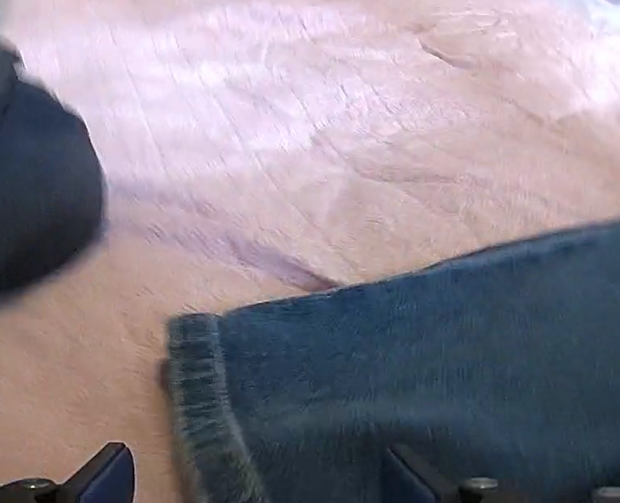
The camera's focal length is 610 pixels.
> How far from the camera would you say pixel x=313, y=466 is?
7.4 in.
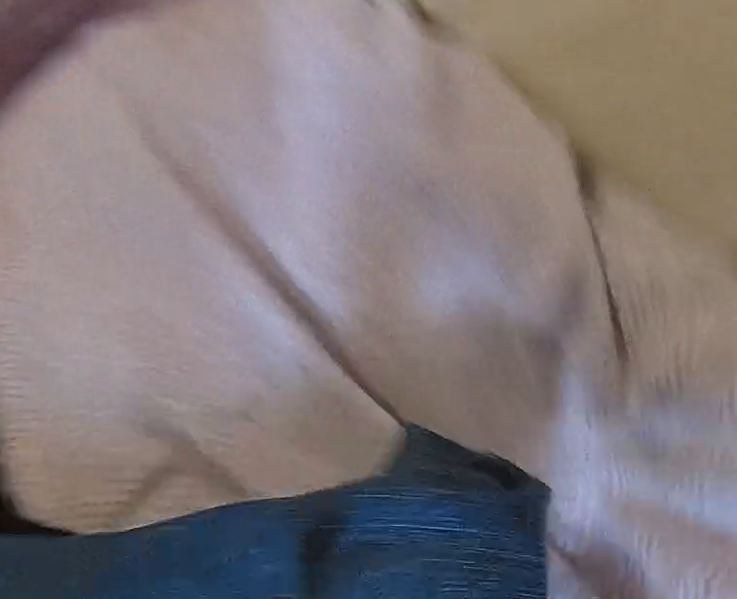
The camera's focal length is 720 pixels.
> How far from the camera would you say pixel x=137, y=446 is?
10.5 in.
